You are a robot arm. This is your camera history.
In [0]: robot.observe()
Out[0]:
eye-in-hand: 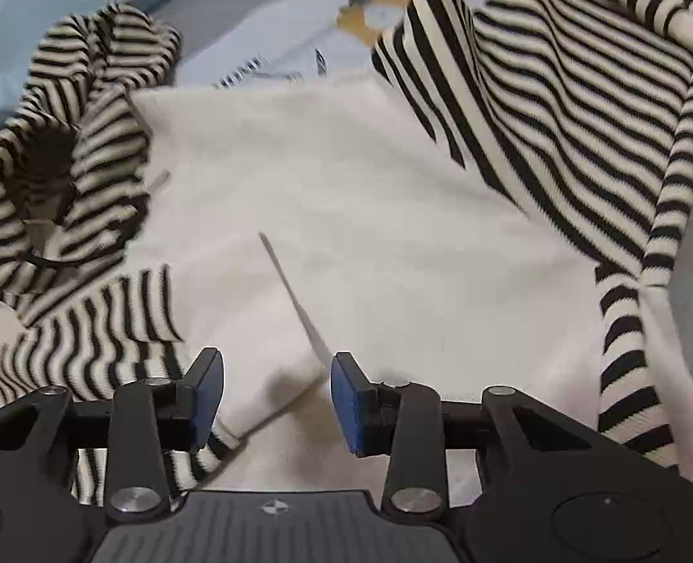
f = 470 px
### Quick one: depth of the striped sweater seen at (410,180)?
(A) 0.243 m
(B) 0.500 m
A

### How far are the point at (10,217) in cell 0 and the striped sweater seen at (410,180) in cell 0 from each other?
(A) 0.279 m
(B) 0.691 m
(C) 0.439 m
A

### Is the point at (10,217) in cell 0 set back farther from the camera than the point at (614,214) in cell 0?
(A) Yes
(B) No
A

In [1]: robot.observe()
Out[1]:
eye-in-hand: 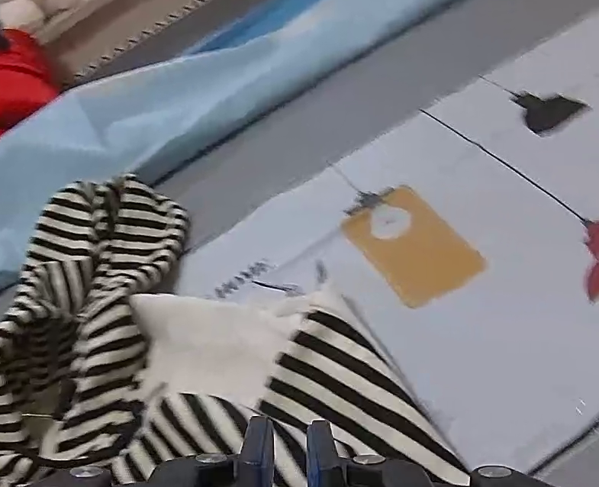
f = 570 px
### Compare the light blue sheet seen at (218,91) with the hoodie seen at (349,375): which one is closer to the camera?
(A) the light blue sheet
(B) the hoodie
B

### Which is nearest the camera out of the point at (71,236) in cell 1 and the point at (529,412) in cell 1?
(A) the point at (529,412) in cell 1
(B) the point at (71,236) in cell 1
A

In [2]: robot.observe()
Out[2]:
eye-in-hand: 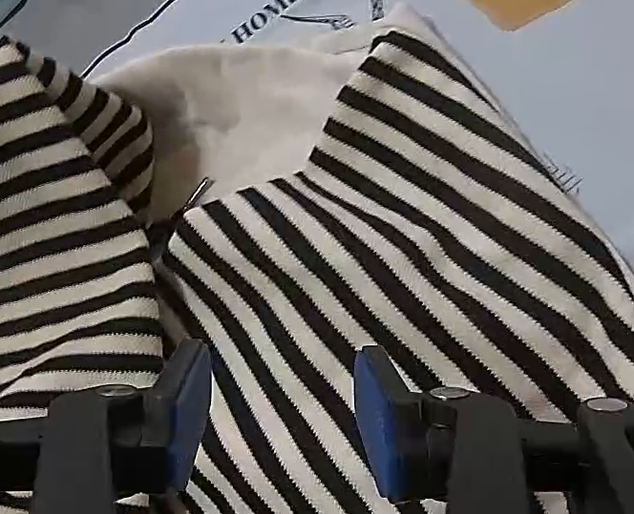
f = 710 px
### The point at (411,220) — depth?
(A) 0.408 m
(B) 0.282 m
B

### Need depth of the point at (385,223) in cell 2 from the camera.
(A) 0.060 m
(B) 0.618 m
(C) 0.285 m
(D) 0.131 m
C

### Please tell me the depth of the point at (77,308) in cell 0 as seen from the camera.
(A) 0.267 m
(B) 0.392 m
A

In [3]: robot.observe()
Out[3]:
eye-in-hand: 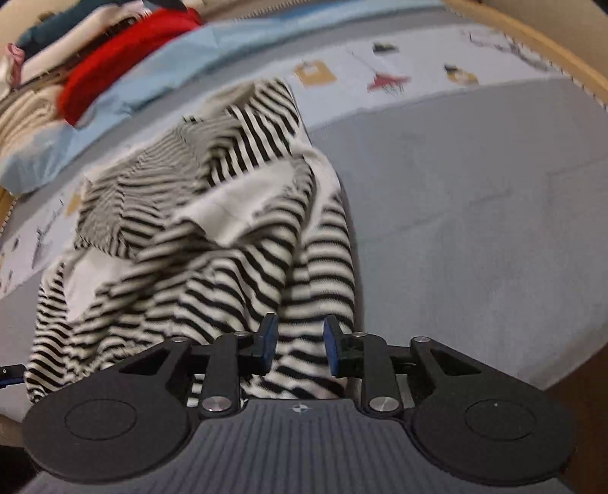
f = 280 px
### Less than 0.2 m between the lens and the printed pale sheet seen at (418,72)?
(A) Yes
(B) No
B

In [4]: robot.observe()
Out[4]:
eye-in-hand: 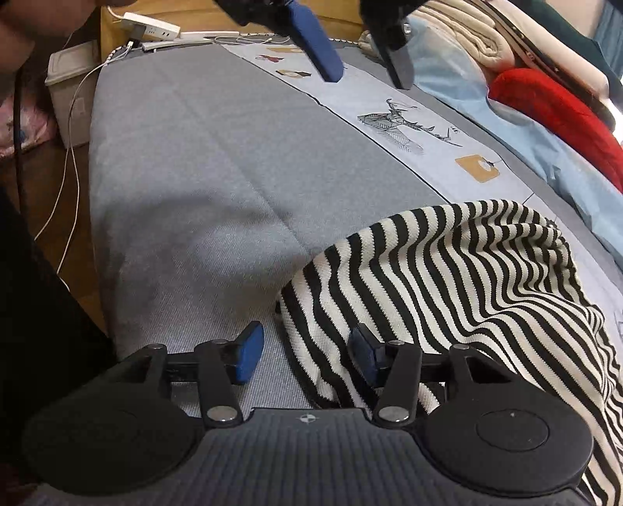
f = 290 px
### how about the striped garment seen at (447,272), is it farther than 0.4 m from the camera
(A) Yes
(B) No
B

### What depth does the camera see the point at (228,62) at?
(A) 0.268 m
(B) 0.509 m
B

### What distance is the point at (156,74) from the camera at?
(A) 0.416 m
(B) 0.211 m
A

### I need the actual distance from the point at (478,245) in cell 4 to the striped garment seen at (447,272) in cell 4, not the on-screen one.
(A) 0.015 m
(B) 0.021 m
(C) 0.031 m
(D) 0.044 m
D

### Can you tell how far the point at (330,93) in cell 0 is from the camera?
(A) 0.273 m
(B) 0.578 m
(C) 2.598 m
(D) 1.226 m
A

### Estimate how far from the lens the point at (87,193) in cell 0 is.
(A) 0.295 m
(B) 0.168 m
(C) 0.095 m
A

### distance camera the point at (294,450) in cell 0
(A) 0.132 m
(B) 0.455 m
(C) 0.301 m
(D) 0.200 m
D

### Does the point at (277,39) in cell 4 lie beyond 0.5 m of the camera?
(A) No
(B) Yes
B

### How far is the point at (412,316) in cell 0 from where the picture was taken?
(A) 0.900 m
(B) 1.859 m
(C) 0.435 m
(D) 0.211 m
D

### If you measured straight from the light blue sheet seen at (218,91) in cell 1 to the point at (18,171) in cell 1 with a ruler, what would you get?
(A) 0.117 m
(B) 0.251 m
B

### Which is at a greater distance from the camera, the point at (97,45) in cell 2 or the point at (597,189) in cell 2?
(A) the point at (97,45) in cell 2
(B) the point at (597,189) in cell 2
A

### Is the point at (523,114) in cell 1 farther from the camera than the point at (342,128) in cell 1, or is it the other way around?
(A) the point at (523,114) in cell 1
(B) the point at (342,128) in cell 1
B

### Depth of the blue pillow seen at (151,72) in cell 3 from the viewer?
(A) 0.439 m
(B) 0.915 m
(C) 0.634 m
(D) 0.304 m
C

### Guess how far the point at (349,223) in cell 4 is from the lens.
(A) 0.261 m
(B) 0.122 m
A

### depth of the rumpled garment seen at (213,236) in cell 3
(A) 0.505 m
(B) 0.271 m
B

